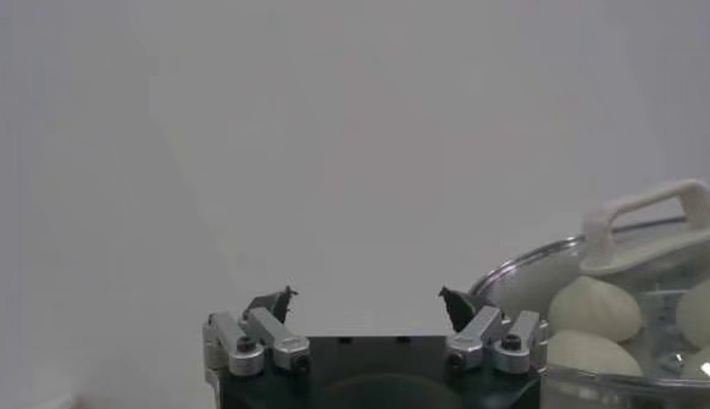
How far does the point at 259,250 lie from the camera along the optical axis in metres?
0.597

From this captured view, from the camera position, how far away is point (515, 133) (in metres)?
0.647

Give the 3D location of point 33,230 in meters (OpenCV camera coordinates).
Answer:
(-0.447, 0.036, 0.541)

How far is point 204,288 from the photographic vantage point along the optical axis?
23.21 inches

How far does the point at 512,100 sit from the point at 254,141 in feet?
1.335

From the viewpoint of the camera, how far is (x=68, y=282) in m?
0.557

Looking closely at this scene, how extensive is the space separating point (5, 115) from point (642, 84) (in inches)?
38.19

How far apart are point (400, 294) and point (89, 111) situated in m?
0.524

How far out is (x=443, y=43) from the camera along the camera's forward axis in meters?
0.607

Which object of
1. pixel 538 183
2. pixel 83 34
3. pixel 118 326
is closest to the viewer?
pixel 83 34

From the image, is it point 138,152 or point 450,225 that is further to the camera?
point 450,225

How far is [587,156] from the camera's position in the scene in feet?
2.225

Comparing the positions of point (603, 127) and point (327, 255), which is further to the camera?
point (603, 127)

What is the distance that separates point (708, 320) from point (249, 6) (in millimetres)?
602

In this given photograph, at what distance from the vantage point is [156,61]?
542 mm

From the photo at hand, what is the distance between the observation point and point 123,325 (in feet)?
1.893

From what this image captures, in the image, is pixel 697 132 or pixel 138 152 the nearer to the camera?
pixel 138 152

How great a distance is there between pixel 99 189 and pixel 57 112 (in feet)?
0.376

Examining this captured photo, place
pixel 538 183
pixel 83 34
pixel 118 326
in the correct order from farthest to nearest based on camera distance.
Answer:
pixel 538 183, pixel 118 326, pixel 83 34

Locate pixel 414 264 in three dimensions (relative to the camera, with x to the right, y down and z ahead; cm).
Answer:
(9.3, 9.5, 64.2)

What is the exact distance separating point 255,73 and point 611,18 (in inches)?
22.74

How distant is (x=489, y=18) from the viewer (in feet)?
2.021

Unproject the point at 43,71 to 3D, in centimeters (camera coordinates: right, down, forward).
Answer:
(-41.5, -17.7, 51.9)
